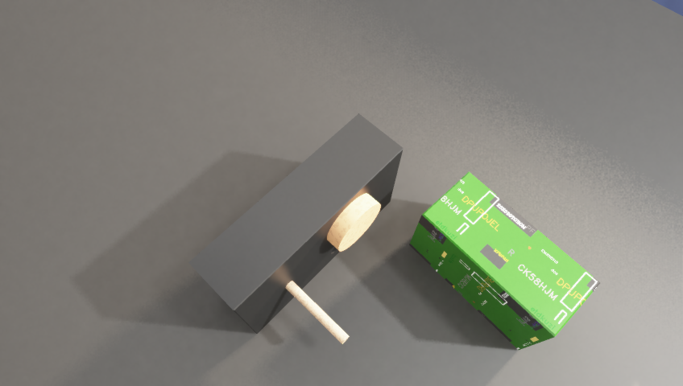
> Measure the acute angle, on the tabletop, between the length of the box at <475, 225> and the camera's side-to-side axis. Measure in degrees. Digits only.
47
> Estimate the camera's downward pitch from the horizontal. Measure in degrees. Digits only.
64
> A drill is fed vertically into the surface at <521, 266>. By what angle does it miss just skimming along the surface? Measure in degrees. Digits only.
90
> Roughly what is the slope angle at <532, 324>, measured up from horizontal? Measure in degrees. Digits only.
90
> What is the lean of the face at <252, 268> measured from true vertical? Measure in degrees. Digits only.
90
